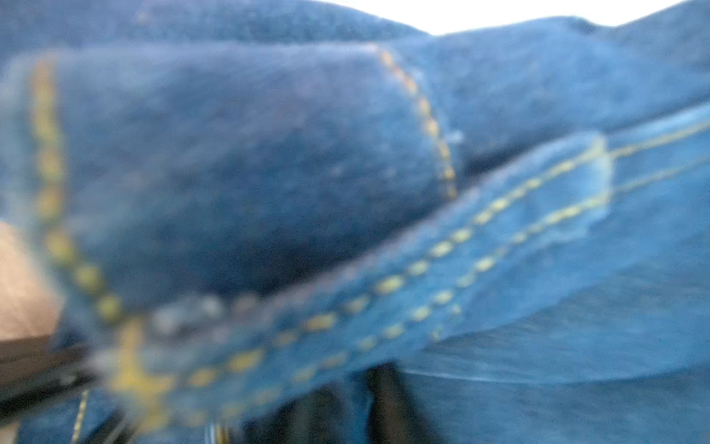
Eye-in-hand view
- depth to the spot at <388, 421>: 2.4 inches
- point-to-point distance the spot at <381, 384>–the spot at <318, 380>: 0.8 inches
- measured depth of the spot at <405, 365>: 4.2 inches
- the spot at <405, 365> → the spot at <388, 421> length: 2.0 inches
